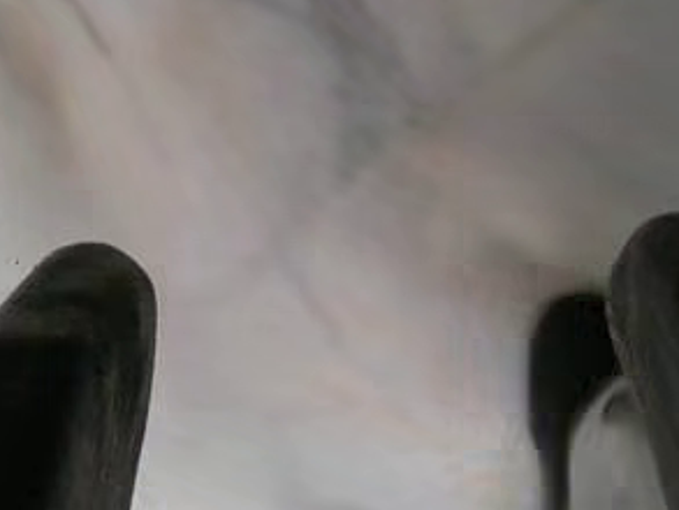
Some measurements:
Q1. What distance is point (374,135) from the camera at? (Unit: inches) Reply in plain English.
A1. Looking through the camera, point (374,135) is about 25.1in away.

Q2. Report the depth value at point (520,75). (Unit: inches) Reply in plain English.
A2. The estimated depth of point (520,75) from the camera is 24.7in.

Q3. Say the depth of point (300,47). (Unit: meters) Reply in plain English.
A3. In camera coordinates, point (300,47) has a depth of 0.638m.

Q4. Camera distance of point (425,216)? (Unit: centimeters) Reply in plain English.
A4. Measured from the camera, point (425,216) is 63.8cm away.

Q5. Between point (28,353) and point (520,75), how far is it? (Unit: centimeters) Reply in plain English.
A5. The real-world distance between point (520,75) and point (28,353) is approximately 58.4cm.

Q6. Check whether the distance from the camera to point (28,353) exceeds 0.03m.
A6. yes

